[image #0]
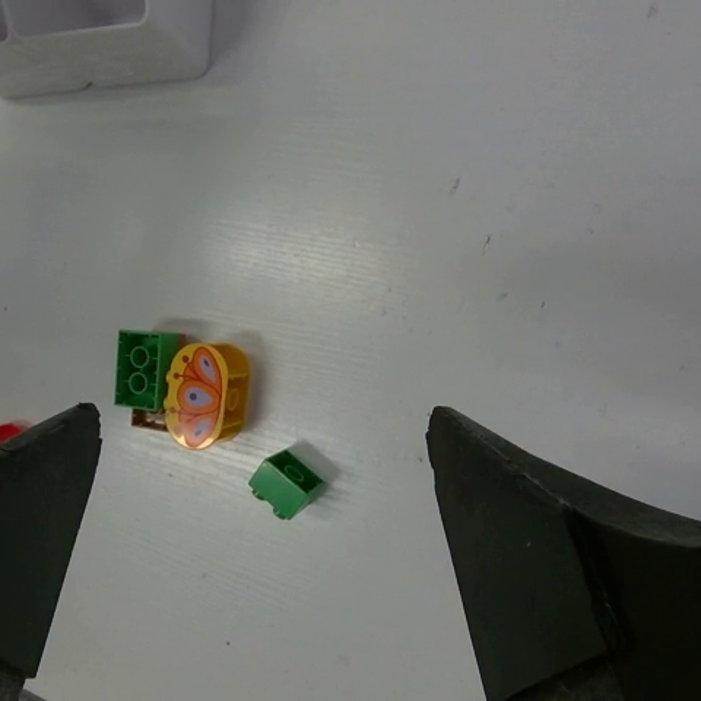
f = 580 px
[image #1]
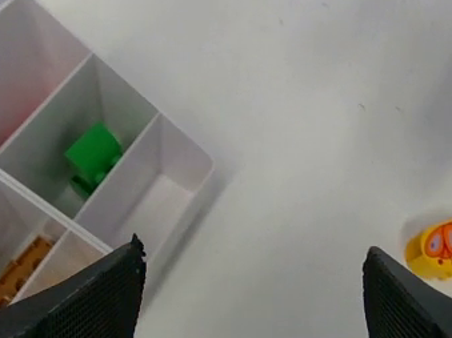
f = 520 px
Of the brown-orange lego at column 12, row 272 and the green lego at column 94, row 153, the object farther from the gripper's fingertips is the brown-orange lego.
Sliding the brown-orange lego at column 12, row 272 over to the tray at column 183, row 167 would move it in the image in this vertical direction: up.
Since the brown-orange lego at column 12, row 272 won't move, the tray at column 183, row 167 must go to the left in the image to meet it.
